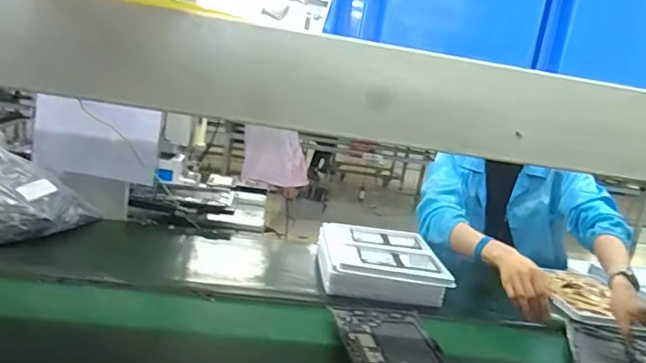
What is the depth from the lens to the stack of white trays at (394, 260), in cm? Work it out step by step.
Opposite edges: (316, 262), (455, 279)
True size parallel to the image plane ~ 31.4 cm
Apparent size = sqrt((455 - 316)**2 + (279 - 262)**2) = 140 px
Focal length ~ 510 px
Distance = focal length * true size / apparent size = 510 * 31.4 / 140 = 114.4 cm
